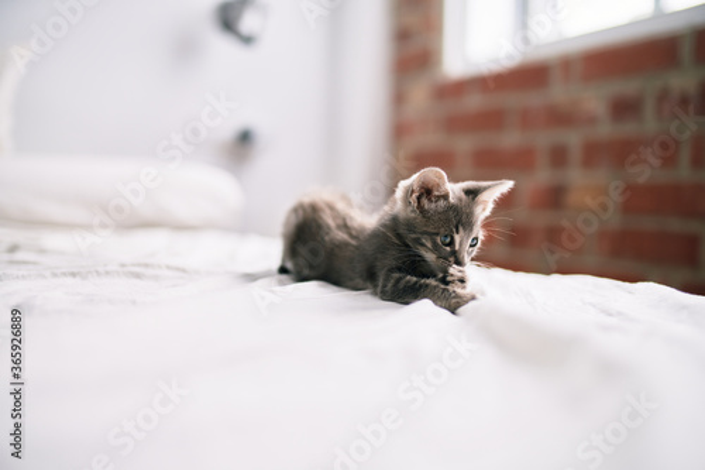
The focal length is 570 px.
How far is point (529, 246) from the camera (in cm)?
128.6
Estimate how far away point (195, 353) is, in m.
0.430
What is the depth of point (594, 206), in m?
1.148
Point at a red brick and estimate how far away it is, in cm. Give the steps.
Pixel: (650, 246)
Opposite edges: (598, 242), (698, 250)
Span in pixels = √((698 − 598)² + (250 − 242)²) = 100 px
Physical span ≈ 18.6 cm
Depth = focal length × physical span ÷ span in pixels = 570 × 18.6 ÷ 100 = 106.0 cm
